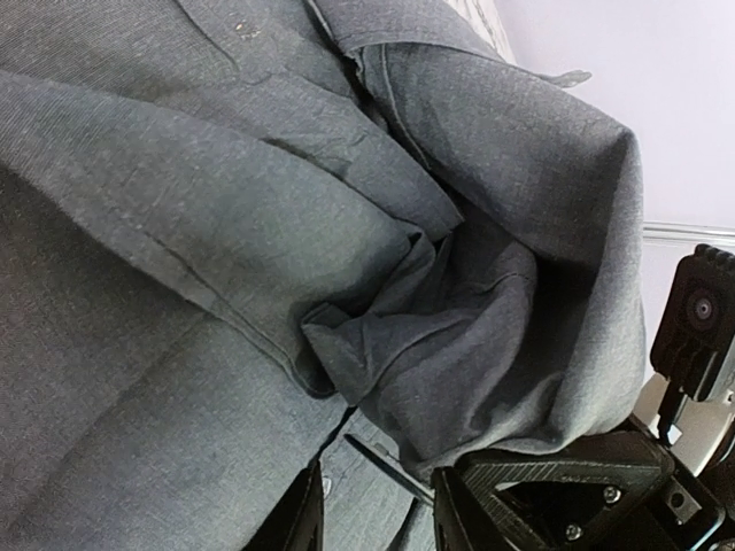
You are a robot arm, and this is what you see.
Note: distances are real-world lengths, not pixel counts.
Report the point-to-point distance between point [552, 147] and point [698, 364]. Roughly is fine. I get 94 millimetres.
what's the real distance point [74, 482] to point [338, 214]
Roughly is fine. About 116 millimetres apart.
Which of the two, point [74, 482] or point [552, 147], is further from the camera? The more distant is point [552, 147].
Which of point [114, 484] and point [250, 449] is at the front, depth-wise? It looks like point [114, 484] is nearer.
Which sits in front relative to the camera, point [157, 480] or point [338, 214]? It looks like point [157, 480] is nearer.
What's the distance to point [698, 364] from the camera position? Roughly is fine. The depth is 104 millimetres.
